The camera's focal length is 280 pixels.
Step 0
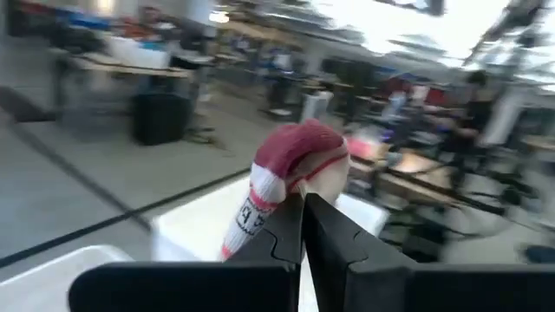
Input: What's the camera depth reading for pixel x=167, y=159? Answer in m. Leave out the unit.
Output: 3.11
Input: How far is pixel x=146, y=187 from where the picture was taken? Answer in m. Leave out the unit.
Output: 2.49
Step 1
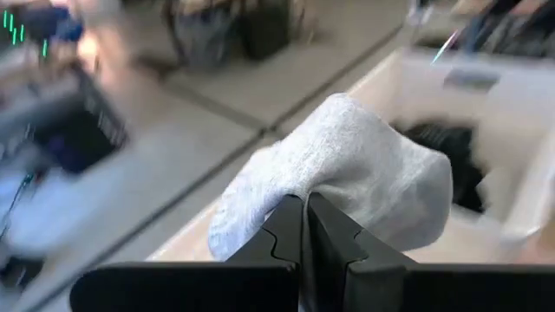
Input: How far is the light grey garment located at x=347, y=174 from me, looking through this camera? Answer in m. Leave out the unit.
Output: 0.12
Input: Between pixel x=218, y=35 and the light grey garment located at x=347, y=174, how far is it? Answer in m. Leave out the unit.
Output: 3.64
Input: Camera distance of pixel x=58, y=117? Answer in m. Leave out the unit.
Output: 2.23
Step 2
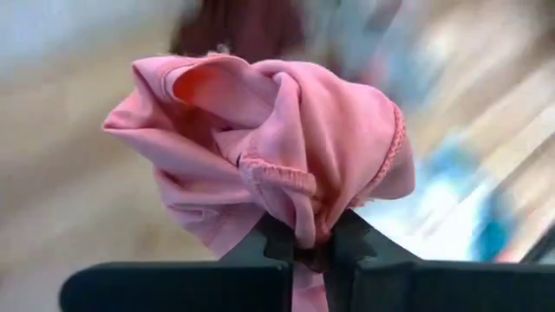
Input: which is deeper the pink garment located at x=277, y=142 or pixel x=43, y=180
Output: pixel x=43, y=180
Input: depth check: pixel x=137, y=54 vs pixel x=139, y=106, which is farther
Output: pixel x=137, y=54
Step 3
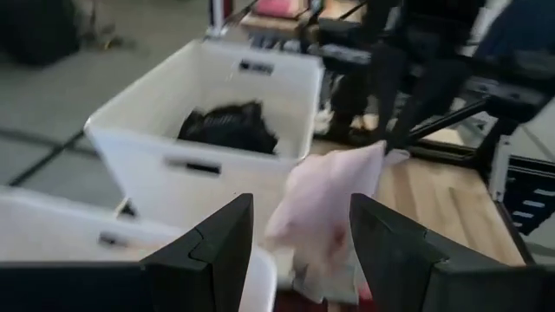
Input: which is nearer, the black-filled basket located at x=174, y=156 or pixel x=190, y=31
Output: black-filled basket located at x=174, y=156
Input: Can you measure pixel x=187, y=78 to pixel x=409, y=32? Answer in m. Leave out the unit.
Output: 0.49
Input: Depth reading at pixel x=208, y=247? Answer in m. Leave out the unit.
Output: 0.06
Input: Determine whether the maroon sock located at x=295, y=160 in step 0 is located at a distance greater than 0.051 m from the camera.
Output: yep
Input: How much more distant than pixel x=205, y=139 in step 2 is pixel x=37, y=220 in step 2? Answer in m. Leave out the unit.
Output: 0.12
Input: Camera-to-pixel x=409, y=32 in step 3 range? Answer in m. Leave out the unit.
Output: 0.22
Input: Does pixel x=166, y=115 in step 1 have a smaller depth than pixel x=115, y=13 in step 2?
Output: nope
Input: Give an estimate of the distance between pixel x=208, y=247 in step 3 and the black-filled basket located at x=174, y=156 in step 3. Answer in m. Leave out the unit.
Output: 0.35
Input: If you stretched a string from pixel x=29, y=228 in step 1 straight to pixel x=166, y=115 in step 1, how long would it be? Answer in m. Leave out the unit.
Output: 1.44
